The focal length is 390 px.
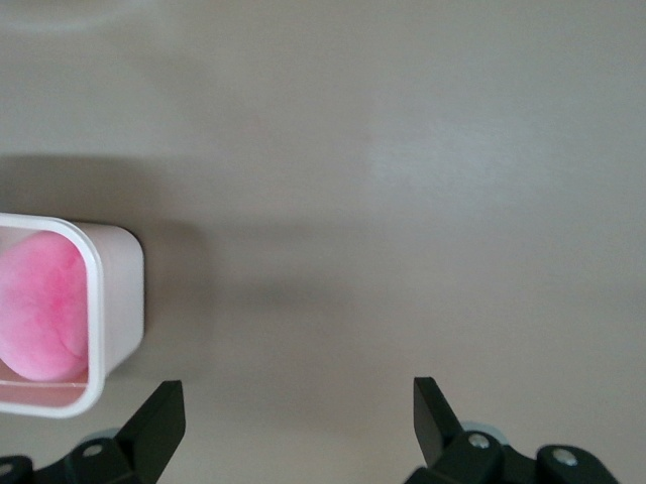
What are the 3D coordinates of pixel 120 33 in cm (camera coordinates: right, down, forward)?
(-28.0, -28.7, 52.8)

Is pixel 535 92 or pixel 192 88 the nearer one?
pixel 535 92

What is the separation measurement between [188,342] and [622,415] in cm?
62.1

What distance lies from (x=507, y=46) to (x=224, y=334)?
541 mm

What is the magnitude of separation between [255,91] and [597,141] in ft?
1.447

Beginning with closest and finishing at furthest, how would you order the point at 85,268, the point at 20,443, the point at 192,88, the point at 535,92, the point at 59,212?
1. the point at 85,268
2. the point at 535,92
3. the point at 192,88
4. the point at 59,212
5. the point at 20,443

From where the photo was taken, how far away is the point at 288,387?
22.81 inches

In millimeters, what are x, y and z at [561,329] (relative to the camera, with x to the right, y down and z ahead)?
(319, 116, 523)

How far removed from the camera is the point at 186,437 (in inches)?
24.01

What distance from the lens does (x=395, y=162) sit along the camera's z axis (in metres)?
0.515

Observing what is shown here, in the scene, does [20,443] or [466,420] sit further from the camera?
[20,443]

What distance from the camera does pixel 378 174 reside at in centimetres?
51.9

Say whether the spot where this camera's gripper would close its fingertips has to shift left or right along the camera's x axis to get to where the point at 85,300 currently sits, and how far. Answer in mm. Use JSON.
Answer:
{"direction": "left", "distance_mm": 270}

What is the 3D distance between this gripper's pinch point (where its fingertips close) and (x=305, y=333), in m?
0.406

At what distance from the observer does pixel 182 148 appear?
1.781ft

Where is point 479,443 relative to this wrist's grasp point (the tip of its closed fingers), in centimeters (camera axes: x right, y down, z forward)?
(5.2, -0.7, -6.1)

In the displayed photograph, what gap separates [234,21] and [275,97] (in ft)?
0.363

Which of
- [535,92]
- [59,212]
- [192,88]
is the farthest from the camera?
[59,212]

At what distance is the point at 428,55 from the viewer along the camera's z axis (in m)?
0.491

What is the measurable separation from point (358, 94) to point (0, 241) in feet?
1.870

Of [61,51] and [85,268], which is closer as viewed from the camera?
[85,268]

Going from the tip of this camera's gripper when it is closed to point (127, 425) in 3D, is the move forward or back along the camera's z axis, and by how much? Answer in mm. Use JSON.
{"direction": "back", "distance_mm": 46}

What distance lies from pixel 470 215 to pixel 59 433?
732mm

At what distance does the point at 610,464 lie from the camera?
54.1cm

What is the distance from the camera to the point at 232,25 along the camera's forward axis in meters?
0.511

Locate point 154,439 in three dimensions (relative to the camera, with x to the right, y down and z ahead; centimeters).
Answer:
(-5.5, 6.3, 12.4)

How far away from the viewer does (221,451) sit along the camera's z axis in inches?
23.94
